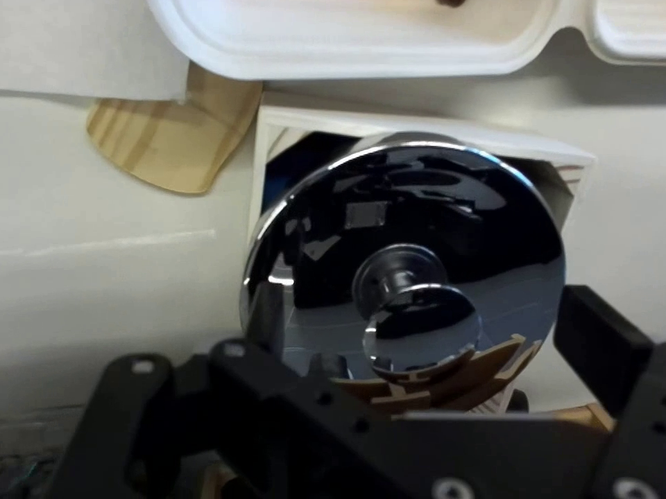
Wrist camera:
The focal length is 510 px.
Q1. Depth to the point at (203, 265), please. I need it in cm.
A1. I'd estimate 26.2cm.

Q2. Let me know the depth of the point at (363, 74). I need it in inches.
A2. Roughly 7.2in from the viewpoint.

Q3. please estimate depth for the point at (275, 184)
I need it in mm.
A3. It's roughly 189mm from the lens.

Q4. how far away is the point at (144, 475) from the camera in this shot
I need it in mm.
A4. Somewhere near 82mm.

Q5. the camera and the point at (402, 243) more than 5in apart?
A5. Yes

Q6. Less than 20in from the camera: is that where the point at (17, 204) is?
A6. Yes

